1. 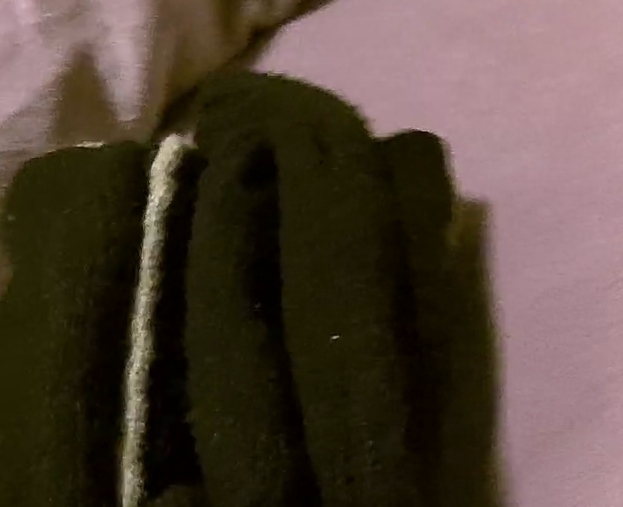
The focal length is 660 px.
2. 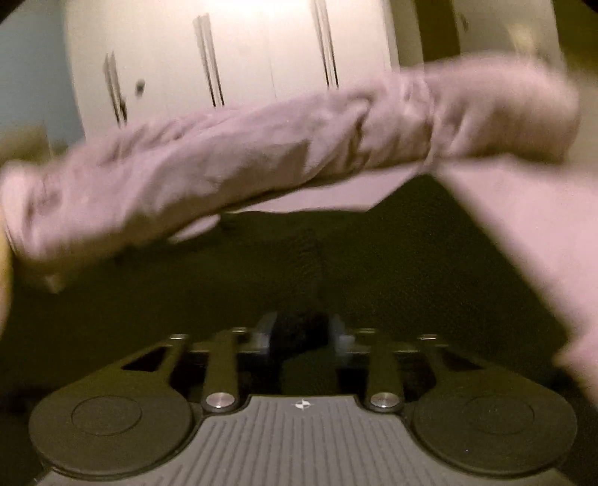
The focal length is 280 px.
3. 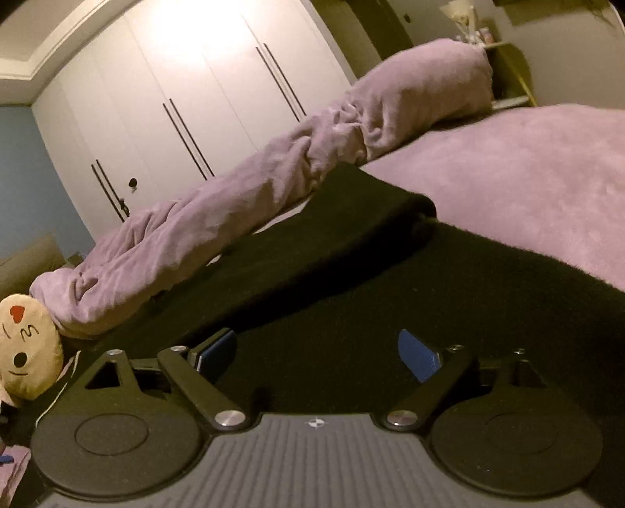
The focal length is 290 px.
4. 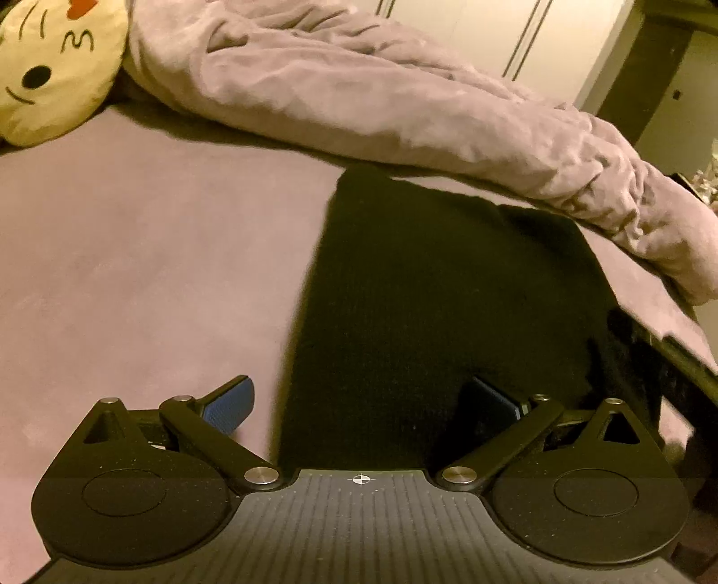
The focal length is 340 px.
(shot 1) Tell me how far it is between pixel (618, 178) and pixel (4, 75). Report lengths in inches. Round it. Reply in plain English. Measured point to point, pixel (618, 178) and pixel (4, 75) are 11 inches apart.
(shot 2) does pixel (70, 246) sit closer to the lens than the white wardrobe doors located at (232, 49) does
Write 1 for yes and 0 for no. 1
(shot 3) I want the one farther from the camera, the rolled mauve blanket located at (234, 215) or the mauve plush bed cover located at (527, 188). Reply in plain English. Out of the rolled mauve blanket located at (234, 215) and the mauve plush bed cover located at (527, 188), the one further from the camera is the rolled mauve blanket.
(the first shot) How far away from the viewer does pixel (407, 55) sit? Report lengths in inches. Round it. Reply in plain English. The distance between the lens and pixel (407, 55) is 9 inches.
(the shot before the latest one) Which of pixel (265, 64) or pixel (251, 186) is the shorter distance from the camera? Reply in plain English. Looking at pixel (265, 64) and pixel (251, 186), what sits nearer the lens is pixel (251, 186).
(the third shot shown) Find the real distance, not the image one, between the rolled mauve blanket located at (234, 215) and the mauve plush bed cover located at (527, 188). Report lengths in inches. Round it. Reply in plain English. The rolled mauve blanket located at (234, 215) and the mauve plush bed cover located at (527, 188) sit about 18 inches from each other.
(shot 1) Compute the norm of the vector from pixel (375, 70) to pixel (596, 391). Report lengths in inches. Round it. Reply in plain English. Measured in 3D, the distance from pixel (375, 70) to pixel (596, 391) is 6 inches.
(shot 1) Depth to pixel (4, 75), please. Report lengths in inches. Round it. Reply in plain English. Pixel (4, 75) lies at roughly 12 inches from the camera.
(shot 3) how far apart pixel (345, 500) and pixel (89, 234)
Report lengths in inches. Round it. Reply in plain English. A straight line from pixel (345, 500) to pixel (89, 234) would be 109 inches long.
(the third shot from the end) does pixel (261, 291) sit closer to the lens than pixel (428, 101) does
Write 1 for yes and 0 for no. 1
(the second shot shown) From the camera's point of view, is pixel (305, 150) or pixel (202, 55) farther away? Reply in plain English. In terms of distance to the camera, between pixel (202, 55) and pixel (305, 150) the larger belongs to pixel (202, 55).
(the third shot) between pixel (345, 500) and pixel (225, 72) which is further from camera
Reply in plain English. Out of pixel (345, 500) and pixel (225, 72), the one further from the camera is pixel (225, 72).
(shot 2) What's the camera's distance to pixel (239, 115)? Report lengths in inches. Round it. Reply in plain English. The camera sees pixel (239, 115) at a depth of 15 inches.
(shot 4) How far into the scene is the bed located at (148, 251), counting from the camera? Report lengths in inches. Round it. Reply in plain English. As far as I can tell, the bed located at (148, 251) is 9 inches from the camera.
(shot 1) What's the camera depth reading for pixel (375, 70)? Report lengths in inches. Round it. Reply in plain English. The camera's distance to pixel (375, 70) comes out to 10 inches.
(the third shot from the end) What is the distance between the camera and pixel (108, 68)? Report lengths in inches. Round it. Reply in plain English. The photo places pixel (108, 68) at a depth of 54 inches.
